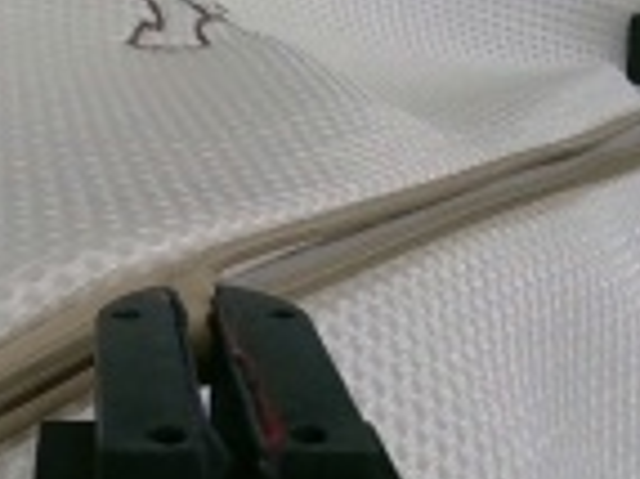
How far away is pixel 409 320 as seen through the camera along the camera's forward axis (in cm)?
19.9

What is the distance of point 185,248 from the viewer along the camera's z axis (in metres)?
0.172

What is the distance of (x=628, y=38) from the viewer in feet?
1.145

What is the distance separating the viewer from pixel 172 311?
0.112 m

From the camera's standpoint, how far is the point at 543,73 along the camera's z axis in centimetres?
33.4

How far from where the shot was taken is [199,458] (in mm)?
79

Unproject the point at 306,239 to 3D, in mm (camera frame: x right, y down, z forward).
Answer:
(-3, 0, 194)

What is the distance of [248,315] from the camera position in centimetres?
10.9

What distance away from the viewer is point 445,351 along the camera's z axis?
20.2 centimetres

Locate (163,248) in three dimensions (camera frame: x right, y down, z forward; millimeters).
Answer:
(-27, 1, 169)

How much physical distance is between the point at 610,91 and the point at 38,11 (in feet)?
0.576

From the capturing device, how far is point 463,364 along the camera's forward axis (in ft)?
0.670

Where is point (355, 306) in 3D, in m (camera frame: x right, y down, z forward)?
(0.006, 0.013, 0.192)
